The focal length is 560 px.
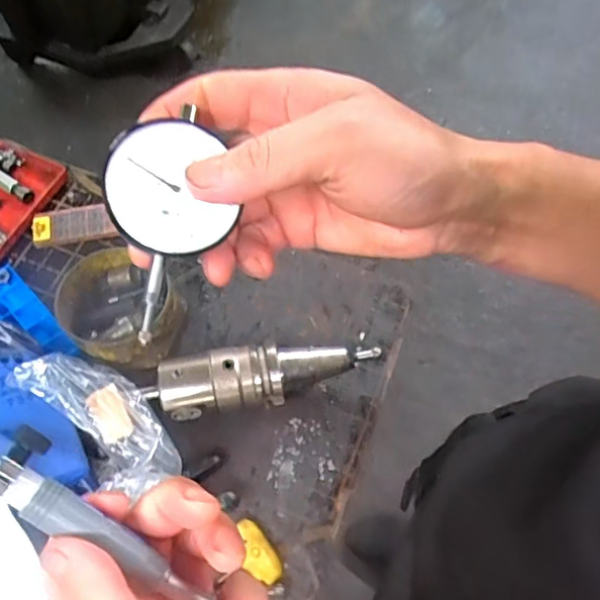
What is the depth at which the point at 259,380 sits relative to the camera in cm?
52.4

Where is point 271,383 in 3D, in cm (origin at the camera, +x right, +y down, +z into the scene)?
(-2.7, 7.8, 52.6)

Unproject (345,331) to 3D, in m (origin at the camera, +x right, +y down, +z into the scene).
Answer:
(0.049, 0.034, 0.599)

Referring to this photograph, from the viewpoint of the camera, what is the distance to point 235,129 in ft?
0.85

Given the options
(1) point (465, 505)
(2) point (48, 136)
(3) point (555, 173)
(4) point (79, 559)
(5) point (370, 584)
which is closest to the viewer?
(4) point (79, 559)

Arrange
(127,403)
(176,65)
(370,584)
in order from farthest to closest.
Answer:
1. (176,65)
2. (370,584)
3. (127,403)

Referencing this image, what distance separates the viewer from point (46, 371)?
1.610 ft

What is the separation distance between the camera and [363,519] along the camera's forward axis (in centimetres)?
119.7

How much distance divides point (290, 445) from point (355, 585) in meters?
0.77

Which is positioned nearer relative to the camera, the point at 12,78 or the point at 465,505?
the point at 465,505

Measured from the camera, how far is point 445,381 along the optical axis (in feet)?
4.42

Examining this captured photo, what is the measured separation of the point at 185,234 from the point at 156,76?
1589mm

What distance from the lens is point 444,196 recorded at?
0.761 feet

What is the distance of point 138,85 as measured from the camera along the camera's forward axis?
5.480 feet

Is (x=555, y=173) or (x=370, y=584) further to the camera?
(x=370, y=584)

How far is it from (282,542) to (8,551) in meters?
0.22

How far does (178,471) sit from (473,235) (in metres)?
0.33

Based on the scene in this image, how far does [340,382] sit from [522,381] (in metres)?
0.92

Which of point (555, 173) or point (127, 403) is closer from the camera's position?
point (555, 173)

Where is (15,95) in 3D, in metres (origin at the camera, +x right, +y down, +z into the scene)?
(-0.883, -0.635, 1.749)

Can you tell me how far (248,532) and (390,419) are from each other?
0.82 m

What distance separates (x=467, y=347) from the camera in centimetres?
139.9

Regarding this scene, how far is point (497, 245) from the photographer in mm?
274
